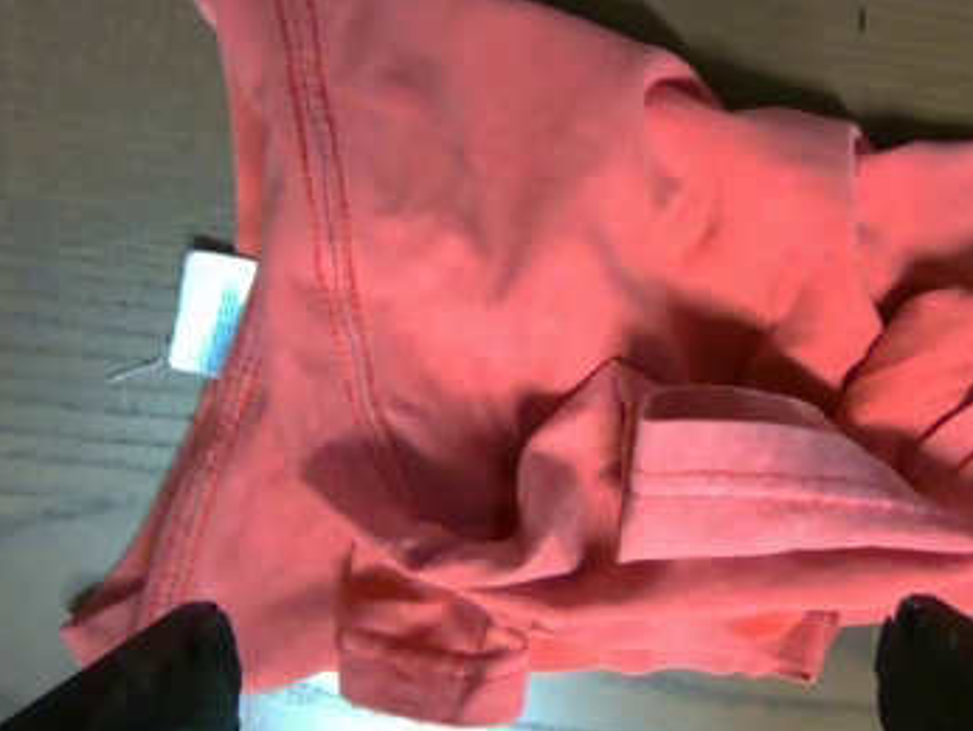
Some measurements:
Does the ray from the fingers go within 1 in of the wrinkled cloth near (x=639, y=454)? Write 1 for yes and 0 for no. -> 0
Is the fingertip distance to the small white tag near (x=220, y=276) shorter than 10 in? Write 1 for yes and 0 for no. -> 1
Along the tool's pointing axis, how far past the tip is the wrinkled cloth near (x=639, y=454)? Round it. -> 4 in
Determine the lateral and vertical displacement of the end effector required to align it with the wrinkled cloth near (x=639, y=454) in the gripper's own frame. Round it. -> right: 1 in; down: 2 in
